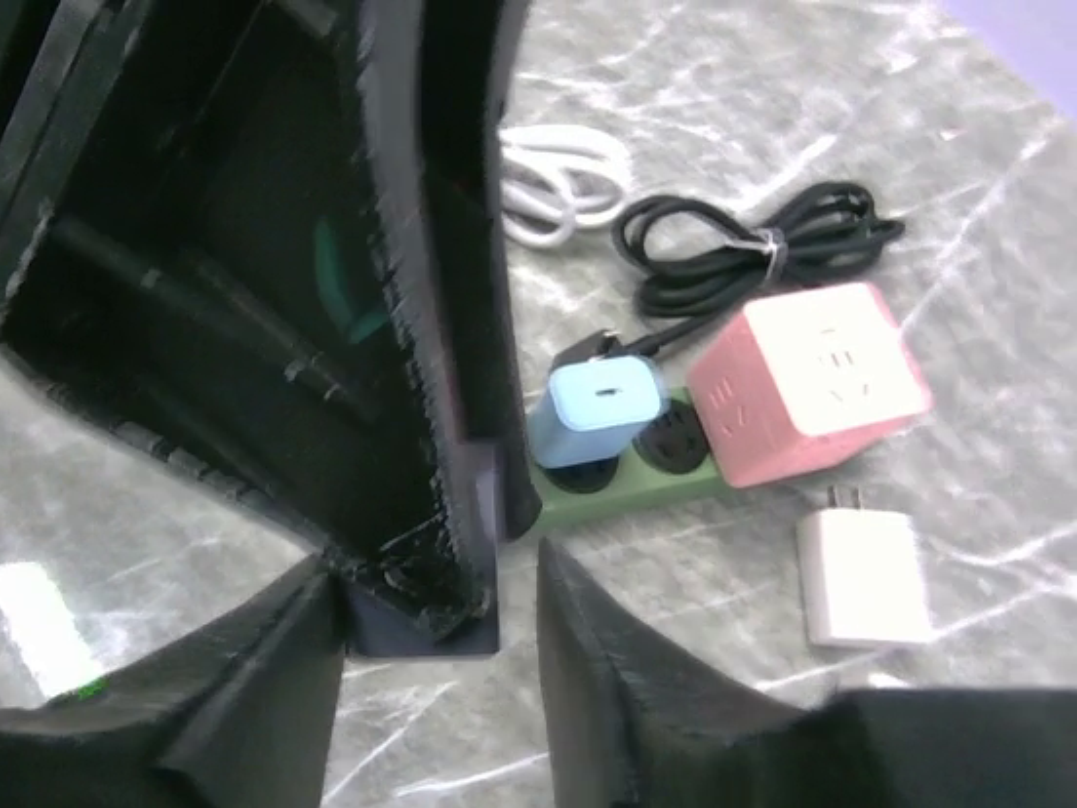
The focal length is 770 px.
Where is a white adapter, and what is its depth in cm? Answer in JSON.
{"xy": [863, 580], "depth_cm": 33.6}
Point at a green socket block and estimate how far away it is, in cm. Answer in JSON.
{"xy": [640, 488], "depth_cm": 33.2}
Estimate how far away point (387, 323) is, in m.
0.11
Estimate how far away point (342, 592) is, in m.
0.13
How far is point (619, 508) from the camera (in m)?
0.34
